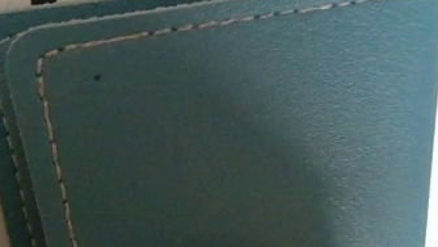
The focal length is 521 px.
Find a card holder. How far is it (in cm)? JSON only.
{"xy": [233, 161], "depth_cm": 7.4}
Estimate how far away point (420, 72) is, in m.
0.080
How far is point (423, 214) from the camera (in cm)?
9.2
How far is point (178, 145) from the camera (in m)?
0.071
